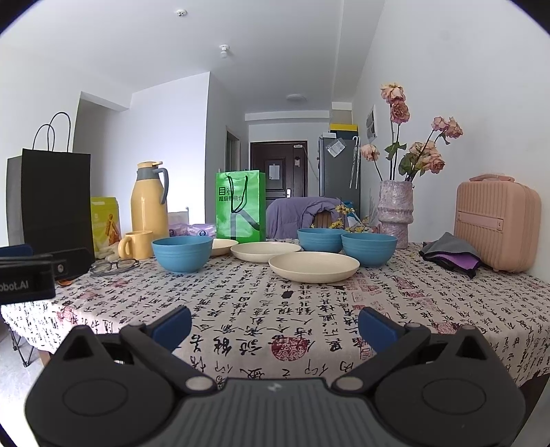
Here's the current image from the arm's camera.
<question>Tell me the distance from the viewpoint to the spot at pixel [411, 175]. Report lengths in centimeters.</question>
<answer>Its depth is about 81 cm.</answer>
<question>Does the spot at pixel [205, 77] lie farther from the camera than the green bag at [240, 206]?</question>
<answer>yes</answer>
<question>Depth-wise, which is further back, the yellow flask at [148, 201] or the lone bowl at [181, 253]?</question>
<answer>I'd go with the yellow flask.</answer>
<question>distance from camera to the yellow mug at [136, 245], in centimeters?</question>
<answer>69 cm, roughly.</answer>
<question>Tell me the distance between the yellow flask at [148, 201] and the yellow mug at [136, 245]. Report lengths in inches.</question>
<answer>About 8 in apart.</answer>
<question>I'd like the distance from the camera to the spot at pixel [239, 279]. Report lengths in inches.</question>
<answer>Maybe 21 in.</answer>
